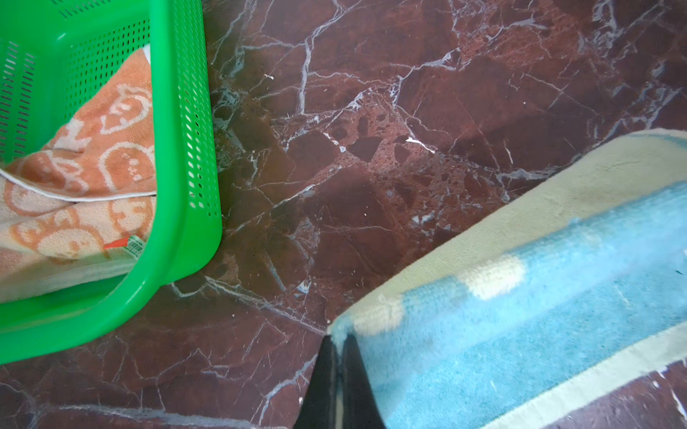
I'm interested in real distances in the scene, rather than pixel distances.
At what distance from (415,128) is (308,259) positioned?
14.5cm

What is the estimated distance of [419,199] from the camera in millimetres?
206

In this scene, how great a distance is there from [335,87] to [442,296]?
212 millimetres

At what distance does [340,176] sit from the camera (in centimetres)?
22.0

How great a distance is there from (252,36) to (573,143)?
0.32 meters

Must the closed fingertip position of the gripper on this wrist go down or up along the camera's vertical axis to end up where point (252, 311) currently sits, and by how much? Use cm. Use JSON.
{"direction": "down", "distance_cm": 2.7}

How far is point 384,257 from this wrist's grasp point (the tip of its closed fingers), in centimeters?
11.3

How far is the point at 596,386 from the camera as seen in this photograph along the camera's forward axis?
15.6 centimetres

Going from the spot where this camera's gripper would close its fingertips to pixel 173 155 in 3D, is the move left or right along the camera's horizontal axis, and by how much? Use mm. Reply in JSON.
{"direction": "left", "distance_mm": 92}

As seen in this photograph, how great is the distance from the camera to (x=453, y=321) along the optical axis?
9.2cm

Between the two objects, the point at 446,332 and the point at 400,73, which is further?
the point at 400,73

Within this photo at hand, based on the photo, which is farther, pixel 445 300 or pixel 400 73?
pixel 400 73

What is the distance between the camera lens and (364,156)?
0.22 m

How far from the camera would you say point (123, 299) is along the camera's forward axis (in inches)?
4.68

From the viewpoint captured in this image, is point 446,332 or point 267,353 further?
point 267,353

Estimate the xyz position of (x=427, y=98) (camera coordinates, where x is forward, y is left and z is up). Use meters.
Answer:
(0.223, -0.079, 0.099)

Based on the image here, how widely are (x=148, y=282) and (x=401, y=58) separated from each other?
259 millimetres

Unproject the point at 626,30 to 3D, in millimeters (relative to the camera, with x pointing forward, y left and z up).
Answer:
(211, -248, 149)

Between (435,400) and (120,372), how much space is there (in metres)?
0.26

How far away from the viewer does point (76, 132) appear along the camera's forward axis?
0.755 feet

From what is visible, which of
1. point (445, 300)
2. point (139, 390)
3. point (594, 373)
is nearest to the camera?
point (445, 300)

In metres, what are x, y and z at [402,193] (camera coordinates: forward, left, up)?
(0.209, -0.052, 0.016)

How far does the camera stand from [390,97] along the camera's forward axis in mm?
229

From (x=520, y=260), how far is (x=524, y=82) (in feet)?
0.66

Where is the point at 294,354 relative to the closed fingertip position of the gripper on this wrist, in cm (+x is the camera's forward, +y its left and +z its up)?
(10.1, 3.8, -5.6)

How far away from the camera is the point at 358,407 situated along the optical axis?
0.202ft

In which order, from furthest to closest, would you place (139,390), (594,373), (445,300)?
1. (139,390)
2. (594,373)
3. (445,300)
